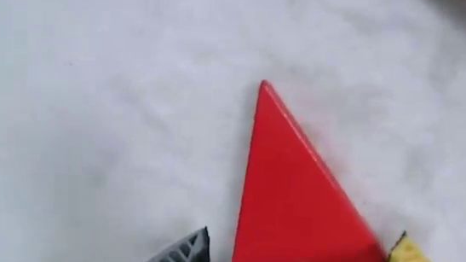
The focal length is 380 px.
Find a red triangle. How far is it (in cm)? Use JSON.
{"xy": [306, 247], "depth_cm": 12.3}
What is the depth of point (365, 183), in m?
0.125
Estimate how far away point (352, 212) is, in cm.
11.9
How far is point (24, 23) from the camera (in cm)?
14.4
